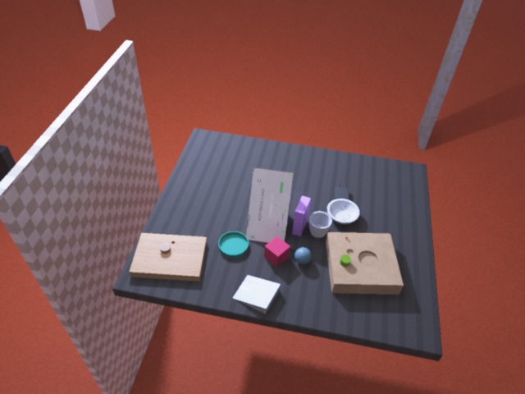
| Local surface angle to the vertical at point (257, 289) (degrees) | 74° |
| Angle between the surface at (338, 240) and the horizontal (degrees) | 0° |
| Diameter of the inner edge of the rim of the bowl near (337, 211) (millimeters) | 74 mm |
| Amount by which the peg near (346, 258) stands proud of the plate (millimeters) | 16 mm |
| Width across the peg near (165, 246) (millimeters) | 25 mm |
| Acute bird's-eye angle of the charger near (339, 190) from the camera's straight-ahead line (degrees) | 7° |
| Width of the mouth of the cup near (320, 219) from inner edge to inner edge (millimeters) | 51 mm |
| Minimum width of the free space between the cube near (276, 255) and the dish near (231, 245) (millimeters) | 45 mm |
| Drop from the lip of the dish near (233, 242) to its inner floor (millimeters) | 11 mm |
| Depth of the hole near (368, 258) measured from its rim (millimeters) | 8 mm |
